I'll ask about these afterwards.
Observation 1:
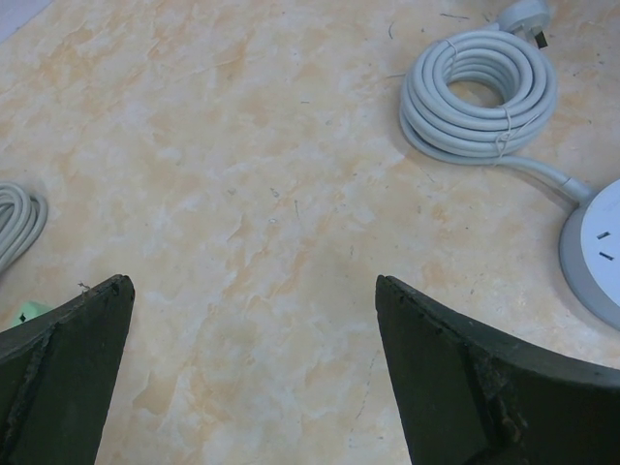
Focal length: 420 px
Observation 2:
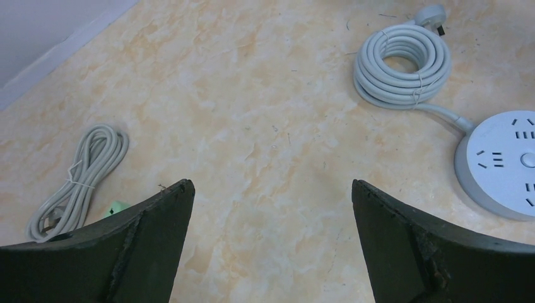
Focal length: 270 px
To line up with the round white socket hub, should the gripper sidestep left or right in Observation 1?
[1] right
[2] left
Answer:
[1] right
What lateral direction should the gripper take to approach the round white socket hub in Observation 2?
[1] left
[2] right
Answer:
[2] right
